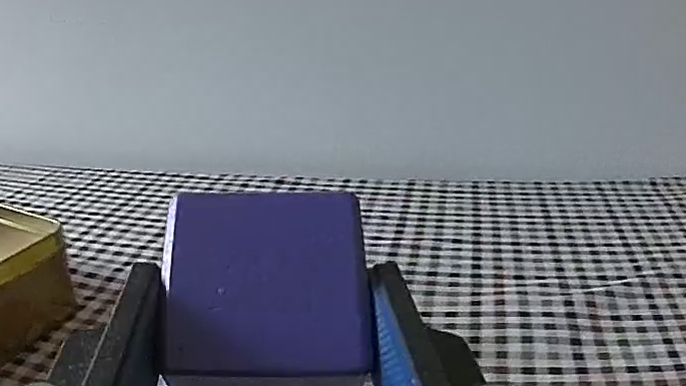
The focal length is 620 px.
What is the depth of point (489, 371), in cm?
26.1
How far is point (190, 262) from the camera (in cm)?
11.1
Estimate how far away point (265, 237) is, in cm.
11.4
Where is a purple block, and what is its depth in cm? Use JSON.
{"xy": [266, 292], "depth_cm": 10.7}
